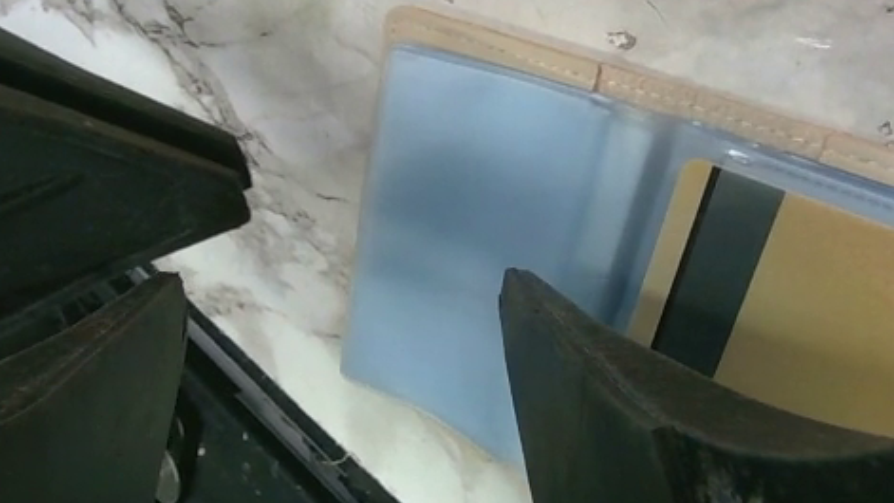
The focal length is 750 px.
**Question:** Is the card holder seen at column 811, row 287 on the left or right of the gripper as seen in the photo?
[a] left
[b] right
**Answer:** [b]

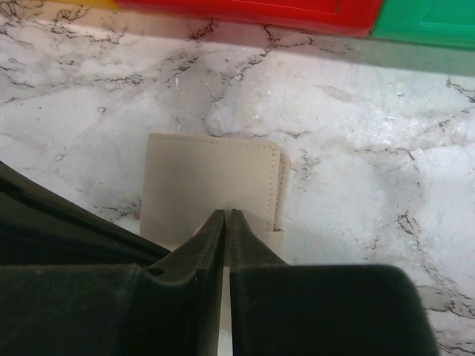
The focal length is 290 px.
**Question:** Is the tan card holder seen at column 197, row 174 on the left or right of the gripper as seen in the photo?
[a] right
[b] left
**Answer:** [b]

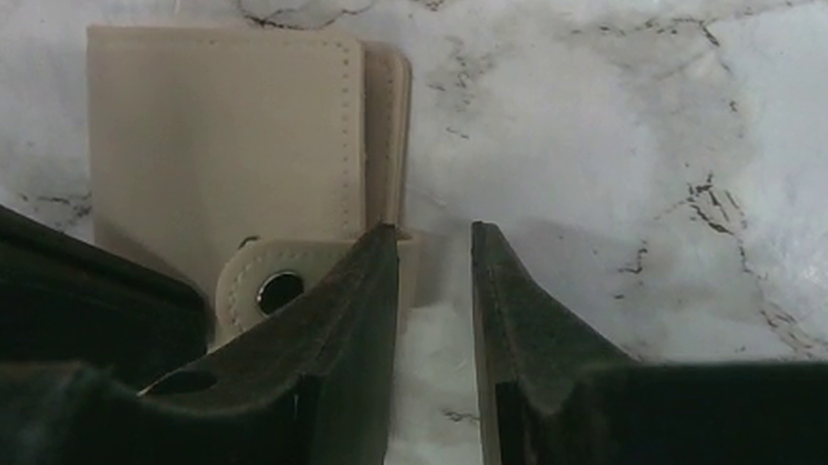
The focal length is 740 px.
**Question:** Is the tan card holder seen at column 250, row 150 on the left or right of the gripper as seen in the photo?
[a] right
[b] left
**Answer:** [b]

